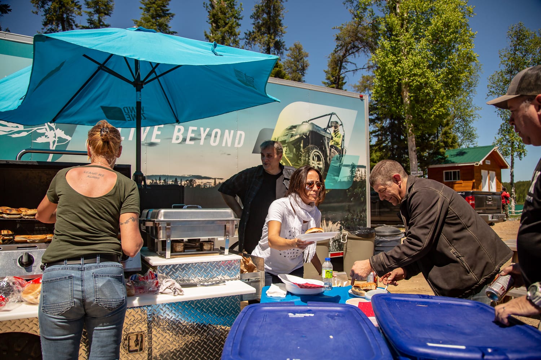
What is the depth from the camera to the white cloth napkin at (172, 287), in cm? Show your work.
Edges: (158, 288), (183, 293)
Real size across the line of sight ≈ 17.4 cm
Size in pixels = √((183 − 158)² + (293 − 288)²) = 25 px
Focal length ≈ 350 px
Distance = focal length × real size / size in pixels = 350 × 17.4 / 25 = 243.6 cm
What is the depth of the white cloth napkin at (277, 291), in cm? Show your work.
Edges: (266, 291), (287, 291)
Real size across the line of sight ≈ 14.5 cm
Size in pixels = 287 − 266 = 21 px
Distance = focal length × real size / size in pixels = 350 × 14.5 / 21 = 241.7 cm
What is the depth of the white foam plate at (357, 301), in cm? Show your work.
Edges: (345, 302), (370, 302)
Real size across the line of sight ≈ 16.3 cm
Size in pixels = 370 − 345 = 25 px
Distance = focal length × real size / size in pixels = 350 × 16.3 / 25 = 228.2 cm
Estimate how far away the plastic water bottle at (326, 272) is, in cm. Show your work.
Edges: (327, 257), (327, 290)
Real size across the line of sight ≈ 26.7 cm
Size in pixels = 290 − 257 = 33 px
Distance = focal length × real size / size in pixels = 350 × 26.7 / 33 = 283.2 cm
